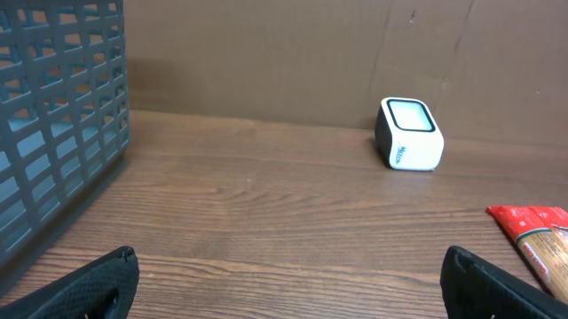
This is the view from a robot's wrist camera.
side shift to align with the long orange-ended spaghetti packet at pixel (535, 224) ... Right: 303 mm
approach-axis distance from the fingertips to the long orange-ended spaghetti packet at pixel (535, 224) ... 204 mm
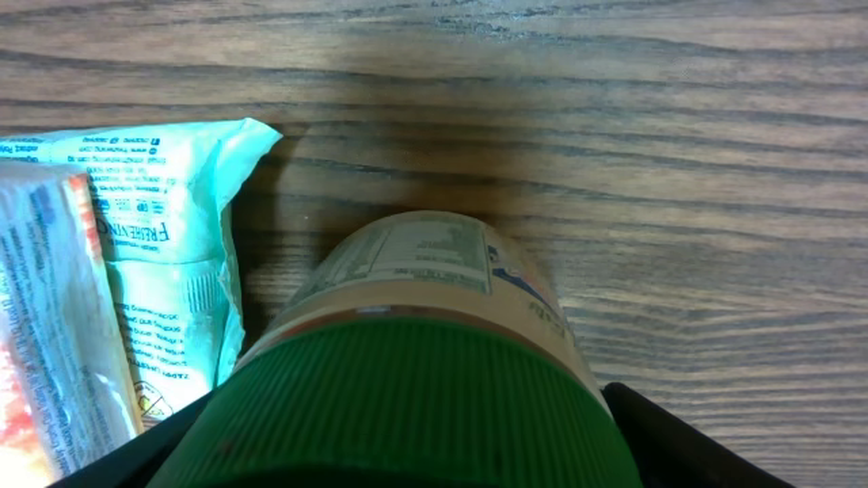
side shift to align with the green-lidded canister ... Left: 2 mm
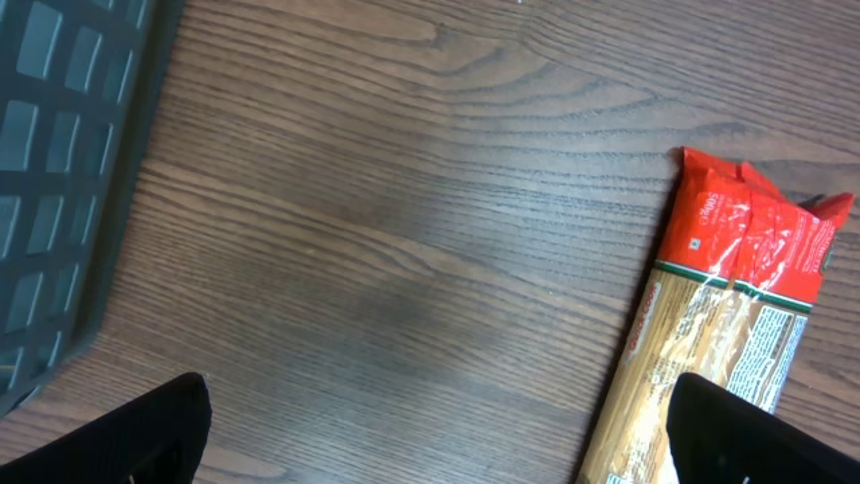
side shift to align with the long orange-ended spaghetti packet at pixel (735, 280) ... Right: 159 mm
